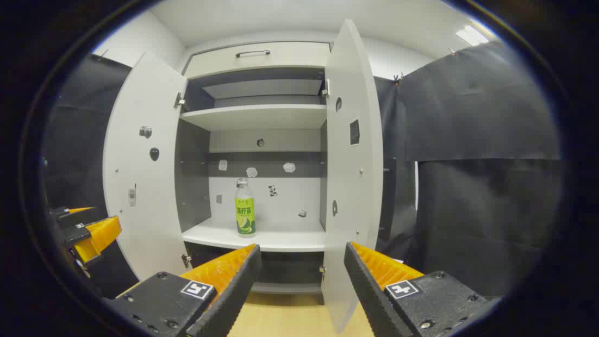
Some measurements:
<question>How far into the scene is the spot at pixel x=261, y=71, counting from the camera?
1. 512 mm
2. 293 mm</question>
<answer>1.</answer>
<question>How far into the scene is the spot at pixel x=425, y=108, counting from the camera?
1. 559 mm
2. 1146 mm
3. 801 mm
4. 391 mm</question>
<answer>3.</answer>
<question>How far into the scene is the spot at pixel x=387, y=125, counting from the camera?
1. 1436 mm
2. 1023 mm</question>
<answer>2.</answer>
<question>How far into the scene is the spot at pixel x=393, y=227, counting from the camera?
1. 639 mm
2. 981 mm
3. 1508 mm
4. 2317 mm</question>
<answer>2.</answer>
